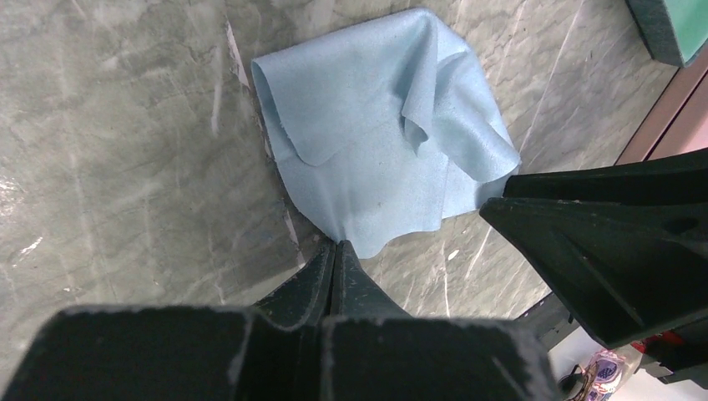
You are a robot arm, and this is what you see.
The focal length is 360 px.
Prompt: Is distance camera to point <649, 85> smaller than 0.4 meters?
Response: Yes

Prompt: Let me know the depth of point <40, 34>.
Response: Approximately 0.077 meters

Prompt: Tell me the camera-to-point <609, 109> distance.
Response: Approximately 0.224 meters

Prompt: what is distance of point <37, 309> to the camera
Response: Approximately 0.104 meters

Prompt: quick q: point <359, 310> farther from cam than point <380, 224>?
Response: No

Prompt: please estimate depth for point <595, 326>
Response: Approximately 0.154 meters

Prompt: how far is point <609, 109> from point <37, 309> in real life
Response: Approximately 0.293 meters

